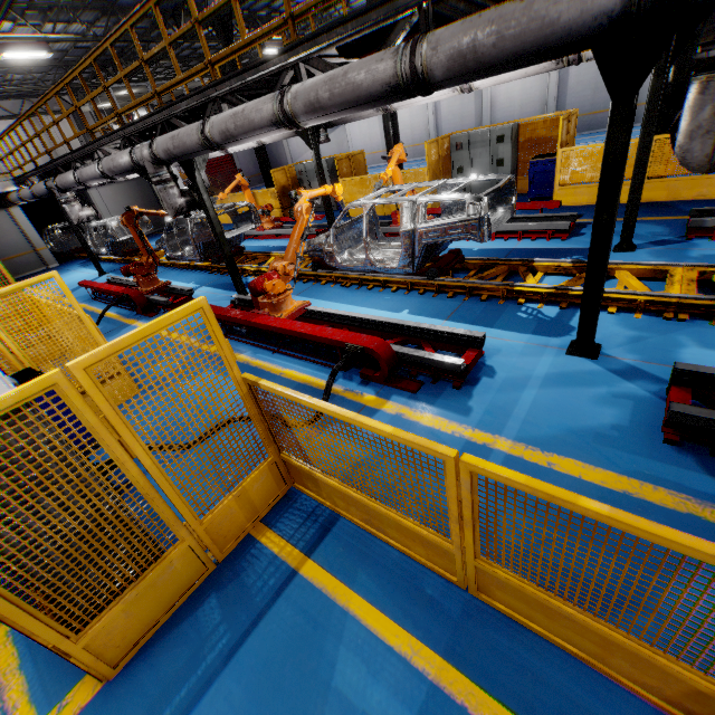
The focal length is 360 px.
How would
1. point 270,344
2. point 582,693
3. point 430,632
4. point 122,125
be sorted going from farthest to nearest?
point 122,125 > point 270,344 > point 430,632 > point 582,693

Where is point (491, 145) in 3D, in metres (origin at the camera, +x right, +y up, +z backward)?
(4.42, 7.00, -11.83)

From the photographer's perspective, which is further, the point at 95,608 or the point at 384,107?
the point at 384,107

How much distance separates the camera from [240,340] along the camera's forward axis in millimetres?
7137

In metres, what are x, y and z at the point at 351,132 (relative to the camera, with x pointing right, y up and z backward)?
(-0.53, 19.30, -30.66)

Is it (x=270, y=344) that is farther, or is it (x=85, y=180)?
(x=85, y=180)

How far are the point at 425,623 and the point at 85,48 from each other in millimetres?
27497

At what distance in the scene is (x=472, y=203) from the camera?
18.8 feet

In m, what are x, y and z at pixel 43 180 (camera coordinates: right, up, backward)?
(-11.79, 6.64, -13.40)

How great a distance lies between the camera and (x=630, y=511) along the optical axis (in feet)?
9.75

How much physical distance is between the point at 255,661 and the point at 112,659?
3.66ft

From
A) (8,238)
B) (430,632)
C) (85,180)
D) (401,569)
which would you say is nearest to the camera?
(430,632)

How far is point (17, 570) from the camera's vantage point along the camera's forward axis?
2229 mm

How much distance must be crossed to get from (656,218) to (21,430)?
11.3 meters

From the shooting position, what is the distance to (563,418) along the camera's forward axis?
154 inches

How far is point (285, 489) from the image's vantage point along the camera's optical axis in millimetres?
3814

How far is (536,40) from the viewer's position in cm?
302

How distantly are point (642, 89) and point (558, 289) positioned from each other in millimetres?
22513

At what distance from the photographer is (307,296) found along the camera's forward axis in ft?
27.9

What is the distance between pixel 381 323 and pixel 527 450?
313 cm

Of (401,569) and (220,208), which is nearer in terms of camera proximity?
(401,569)

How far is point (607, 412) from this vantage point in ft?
12.7

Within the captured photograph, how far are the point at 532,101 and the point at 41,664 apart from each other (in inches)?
1184
